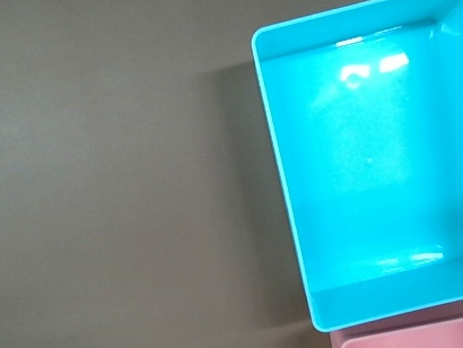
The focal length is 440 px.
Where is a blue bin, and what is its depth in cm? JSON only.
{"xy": [385, 92], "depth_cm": 52.5}
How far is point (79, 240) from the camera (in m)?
0.55
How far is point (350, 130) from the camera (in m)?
0.53
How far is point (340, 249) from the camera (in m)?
0.56
